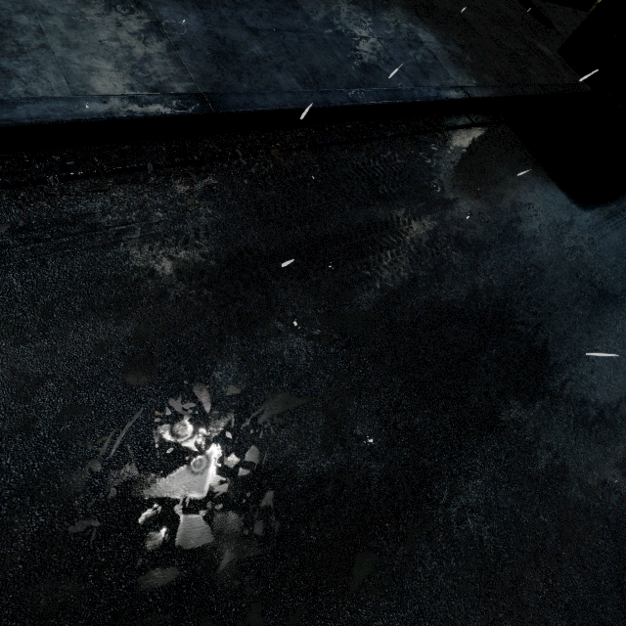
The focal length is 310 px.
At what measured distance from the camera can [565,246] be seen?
17.7 feet

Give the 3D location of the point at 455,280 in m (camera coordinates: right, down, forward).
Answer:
(1.88, -0.43, 4.14)

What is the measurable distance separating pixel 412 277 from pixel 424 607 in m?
3.15

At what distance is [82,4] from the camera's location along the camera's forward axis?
356cm

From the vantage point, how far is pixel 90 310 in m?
2.56

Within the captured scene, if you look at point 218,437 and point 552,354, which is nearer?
point 218,437

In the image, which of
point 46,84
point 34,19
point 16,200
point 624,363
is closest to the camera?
point 16,200

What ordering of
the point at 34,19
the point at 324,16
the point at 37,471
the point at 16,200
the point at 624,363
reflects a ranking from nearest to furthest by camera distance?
the point at 37,471 < the point at 16,200 < the point at 34,19 < the point at 624,363 < the point at 324,16

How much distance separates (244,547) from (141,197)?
127 inches

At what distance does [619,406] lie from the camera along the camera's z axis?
4.20 m

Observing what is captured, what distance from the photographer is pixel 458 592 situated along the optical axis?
2621 millimetres

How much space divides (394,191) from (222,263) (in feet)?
9.07

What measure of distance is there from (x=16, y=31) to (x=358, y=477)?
5.40 metres

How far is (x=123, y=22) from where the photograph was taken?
3.65m

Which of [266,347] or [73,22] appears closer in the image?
[266,347]

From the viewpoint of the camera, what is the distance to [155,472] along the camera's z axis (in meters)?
2.28

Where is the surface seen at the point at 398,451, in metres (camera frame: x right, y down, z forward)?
(0.80, 1.30, 2.94)

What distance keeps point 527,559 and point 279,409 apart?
2739mm

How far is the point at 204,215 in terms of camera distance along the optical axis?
129 inches

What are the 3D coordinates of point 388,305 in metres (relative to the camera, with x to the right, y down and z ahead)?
(0.87, -0.08, 3.60)

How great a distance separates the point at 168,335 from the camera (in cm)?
269

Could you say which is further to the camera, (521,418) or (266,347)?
(521,418)

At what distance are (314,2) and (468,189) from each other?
417 centimetres
